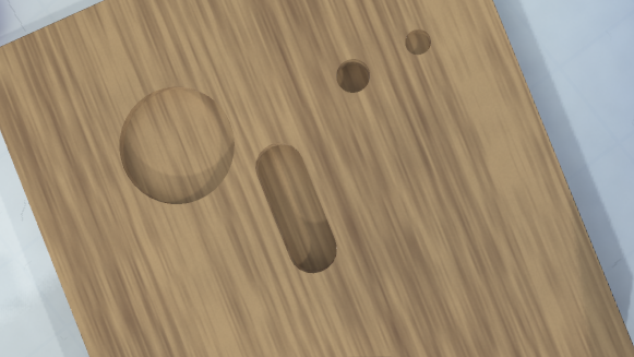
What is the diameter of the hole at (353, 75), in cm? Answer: 1.2
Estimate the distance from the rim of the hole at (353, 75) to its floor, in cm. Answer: 0.8
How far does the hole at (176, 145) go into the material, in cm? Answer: 0.5
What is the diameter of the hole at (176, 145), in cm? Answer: 4.4
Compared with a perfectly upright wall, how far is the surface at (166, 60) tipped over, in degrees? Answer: 90
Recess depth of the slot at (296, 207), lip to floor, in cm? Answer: 0.9
